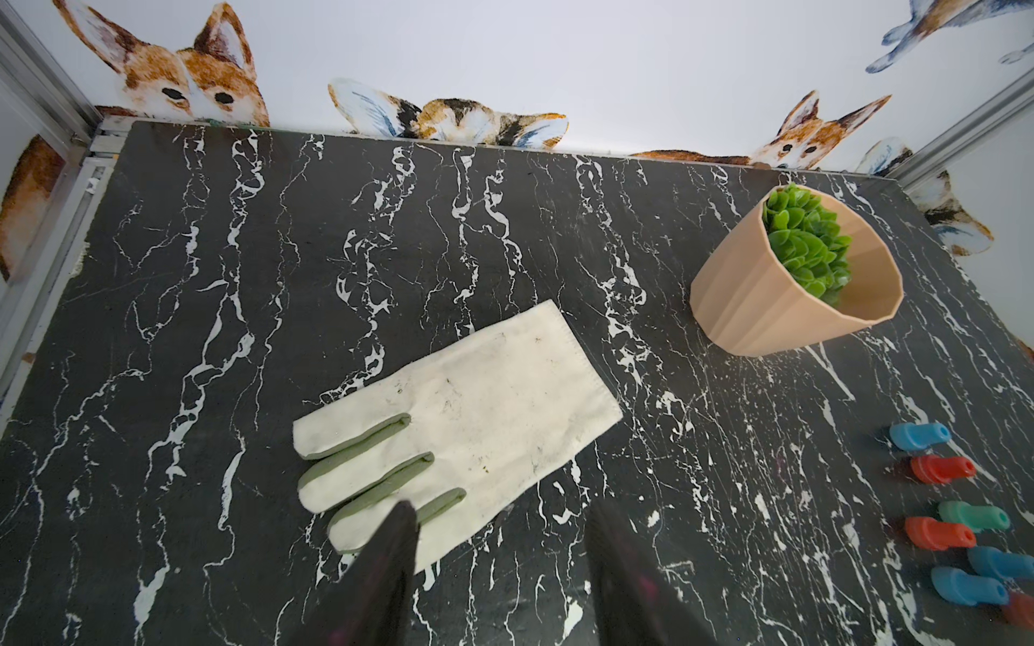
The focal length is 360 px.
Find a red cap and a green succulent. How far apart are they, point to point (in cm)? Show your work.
Red cap: at (935, 534), depth ~ 33.5 cm
Green succulent: at (809, 245), depth ~ 30.6 cm
Difference in the image plane ~ 28.3 cm
Depth difference = 33.5 - 30.6 = 2.9 cm
Distance = sqrt(difference in the image plane**2 + depth difference**2) = sqrt(28.3**2 + 2.9**2) = 28.4 cm
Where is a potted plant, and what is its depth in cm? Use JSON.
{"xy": [798, 279], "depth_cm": 30.6}
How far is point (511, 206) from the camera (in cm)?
42.8
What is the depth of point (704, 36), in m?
0.413
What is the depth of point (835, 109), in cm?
52.2
